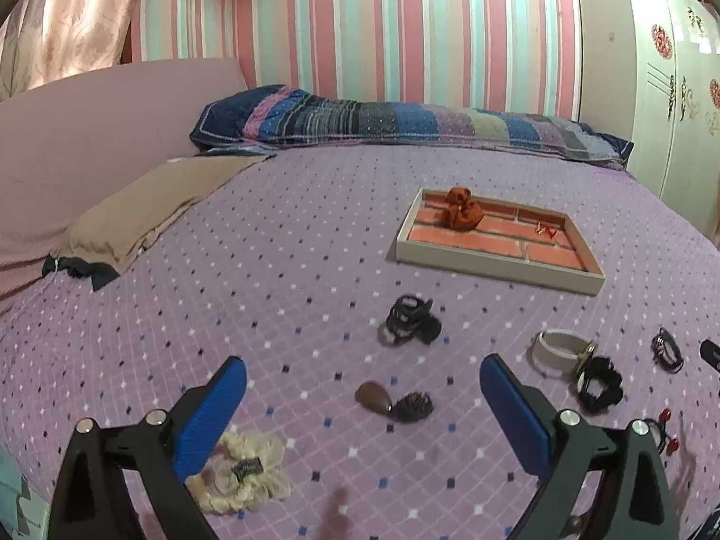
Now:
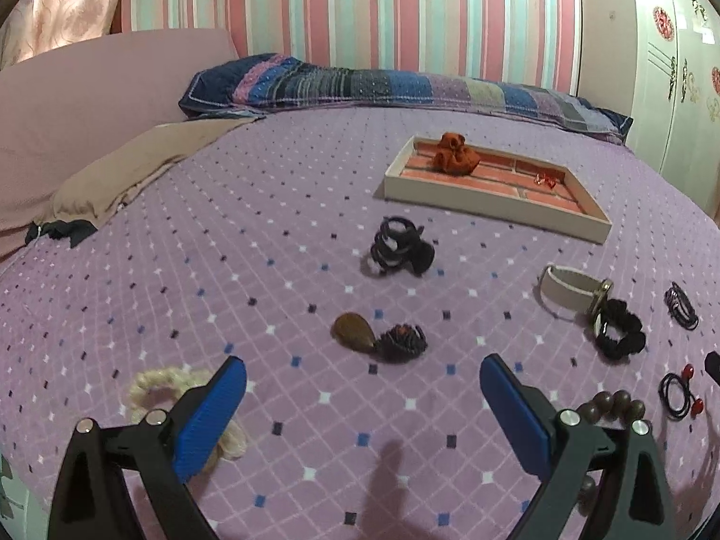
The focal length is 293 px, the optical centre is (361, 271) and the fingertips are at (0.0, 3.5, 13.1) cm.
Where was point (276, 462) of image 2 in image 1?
[315, 502]
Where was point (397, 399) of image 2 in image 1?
[410, 452]
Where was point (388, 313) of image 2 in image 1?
[402, 380]
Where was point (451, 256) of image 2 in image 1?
[456, 322]
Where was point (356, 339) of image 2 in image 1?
[376, 404]
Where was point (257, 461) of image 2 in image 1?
[300, 501]
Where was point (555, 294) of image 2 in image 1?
[544, 357]
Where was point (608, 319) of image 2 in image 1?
[591, 375]
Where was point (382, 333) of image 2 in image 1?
[397, 400]
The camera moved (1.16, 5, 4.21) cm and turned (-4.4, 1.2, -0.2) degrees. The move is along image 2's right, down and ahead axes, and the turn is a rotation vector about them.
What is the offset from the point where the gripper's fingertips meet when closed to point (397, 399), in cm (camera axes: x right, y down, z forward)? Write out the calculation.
In image 1: (410, 452)
Lens distortion: too large to triangulate
Depth by eye ≈ 17.3 cm
Right of the camera ≈ 2.3 cm
Down from the camera ≈ 8.1 cm
Offset = (right, down, depth) - fingertips = (2.3, 8.1, 17.3) - (0.0, 3.5, 13.1) = (2.3, 4.6, 4.2) cm
Would closing now pinch that exact spot? no
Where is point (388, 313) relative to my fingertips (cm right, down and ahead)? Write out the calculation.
In image 1: (402, 380)
Lens distortion: too large to triangulate
Depth by eye ≈ 22.9 cm
Right of the camera = (x - centre x) * depth / focal length = (388 - 361) * 22.9 / 293 = 2.1 cm
Down from the camera = (y - centre y) * depth / focal length = (313 - 271) * 22.9 / 293 = 3.3 cm
Offset = (right, down, depth) - fingertips = (2.1, 3.3, 22.9) - (0.0, 3.5, 13.1) = (2.1, -0.2, 9.8) cm
Would closing now pinch that exact spot? no
